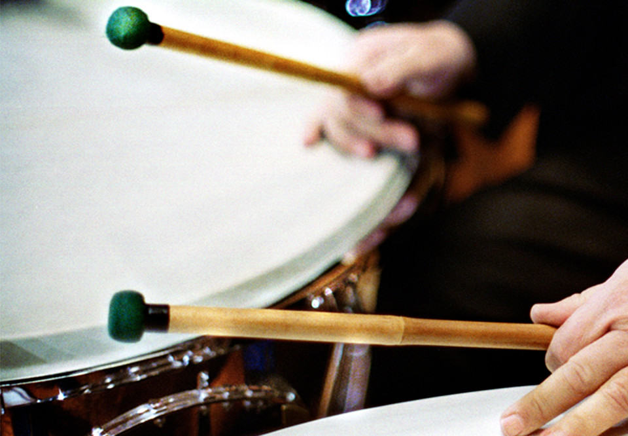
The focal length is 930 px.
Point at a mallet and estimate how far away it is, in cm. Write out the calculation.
Position in the image: (314, 327)
Edges: (112, 317), (550, 336)
Size in pixels = sqrt((550 - 112)^2 + (336 - 317)^2) = 438 px
Actual size: about 22.5 cm
Depth = focal length * actual size / size in pixels = 930 * 22.5 / 438 = 47.8 cm
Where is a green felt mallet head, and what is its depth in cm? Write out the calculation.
Position in the image: (131, 28)
Edges: (106, 23), (158, 33)
Size in pixels = sqrt((158 - 106)^2 + (33 - 23)^2) = 53 px
Actual size: about 3.6 cm
Depth = focal length * actual size / size in pixels = 930 * 3.6 / 53 = 63.2 cm
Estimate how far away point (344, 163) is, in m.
0.754
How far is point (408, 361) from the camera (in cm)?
75.9
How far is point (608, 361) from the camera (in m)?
0.506
